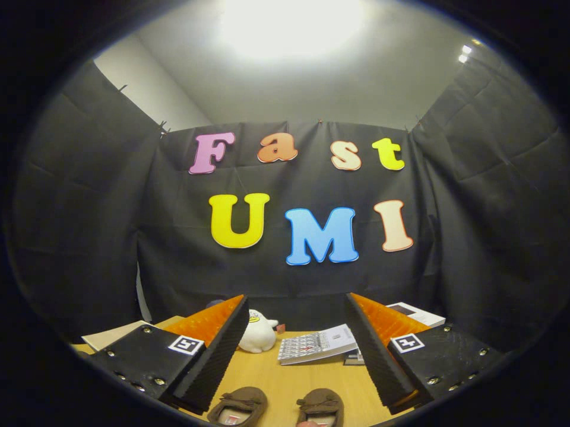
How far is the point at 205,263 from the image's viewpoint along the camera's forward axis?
90.4 centimetres

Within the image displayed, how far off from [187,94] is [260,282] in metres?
2.682

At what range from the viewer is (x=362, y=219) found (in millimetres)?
929

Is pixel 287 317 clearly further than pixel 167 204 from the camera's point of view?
No

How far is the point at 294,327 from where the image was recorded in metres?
0.784

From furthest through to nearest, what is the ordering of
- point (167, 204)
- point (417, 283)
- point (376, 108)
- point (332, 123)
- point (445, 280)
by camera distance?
point (376, 108), point (332, 123), point (167, 204), point (417, 283), point (445, 280)

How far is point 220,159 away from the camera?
1080 millimetres

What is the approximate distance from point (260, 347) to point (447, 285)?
91.5 centimetres

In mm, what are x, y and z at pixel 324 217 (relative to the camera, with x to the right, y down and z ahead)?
(193, 24, 942)

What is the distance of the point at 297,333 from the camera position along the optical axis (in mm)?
648

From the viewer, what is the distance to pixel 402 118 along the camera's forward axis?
1.991 meters

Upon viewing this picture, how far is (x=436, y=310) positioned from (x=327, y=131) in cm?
137.3

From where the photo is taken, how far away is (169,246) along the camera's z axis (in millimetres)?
918

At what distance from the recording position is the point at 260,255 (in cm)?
91.5

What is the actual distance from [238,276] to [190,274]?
26.6cm

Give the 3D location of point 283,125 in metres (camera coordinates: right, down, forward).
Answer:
(-0.018, -0.657, 1.147)

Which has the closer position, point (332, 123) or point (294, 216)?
point (294, 216)
